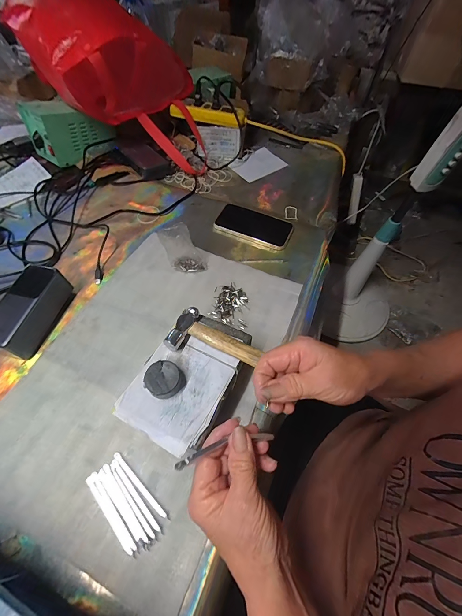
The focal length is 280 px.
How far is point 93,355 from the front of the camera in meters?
0.393

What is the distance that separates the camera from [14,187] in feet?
1.845

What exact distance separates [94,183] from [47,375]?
412 mm

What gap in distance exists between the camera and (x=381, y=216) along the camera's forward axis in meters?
1.243

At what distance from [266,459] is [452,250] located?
1438mm

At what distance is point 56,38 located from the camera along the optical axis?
46.2cm

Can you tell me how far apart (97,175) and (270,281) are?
1.407 feet

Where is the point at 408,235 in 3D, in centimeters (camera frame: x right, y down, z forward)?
(80.2, -32.7, 124.4)

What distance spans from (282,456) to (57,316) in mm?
414

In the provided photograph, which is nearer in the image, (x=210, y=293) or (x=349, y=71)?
(x=210, y=293)

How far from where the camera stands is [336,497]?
0.937 ft

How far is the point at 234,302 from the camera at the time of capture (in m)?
0.451

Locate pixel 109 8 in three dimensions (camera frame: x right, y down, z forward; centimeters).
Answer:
(-21.8, -53.7, 49.4)

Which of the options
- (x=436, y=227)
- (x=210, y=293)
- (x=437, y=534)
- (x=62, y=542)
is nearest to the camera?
(x=437, y=534)

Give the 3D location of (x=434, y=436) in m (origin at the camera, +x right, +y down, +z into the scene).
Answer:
(0.162, 0.102, 0.220)

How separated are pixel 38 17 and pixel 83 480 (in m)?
0.707

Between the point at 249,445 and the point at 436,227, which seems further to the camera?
the point at 436,227

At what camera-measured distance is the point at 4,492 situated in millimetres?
302

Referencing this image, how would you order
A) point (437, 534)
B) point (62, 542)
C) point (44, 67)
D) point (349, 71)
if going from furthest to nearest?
point (349, 71), point (44, 67), point (62, 542), point (437, 534)

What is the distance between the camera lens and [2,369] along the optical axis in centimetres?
37.8

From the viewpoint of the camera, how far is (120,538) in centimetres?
28.6

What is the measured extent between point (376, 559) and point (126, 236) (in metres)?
0.552

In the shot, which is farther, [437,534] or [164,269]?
[164,269]
